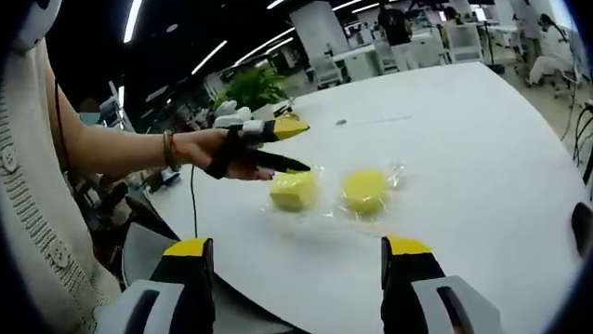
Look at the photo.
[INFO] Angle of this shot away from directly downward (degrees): 62°
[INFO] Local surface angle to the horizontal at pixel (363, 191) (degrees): 5°
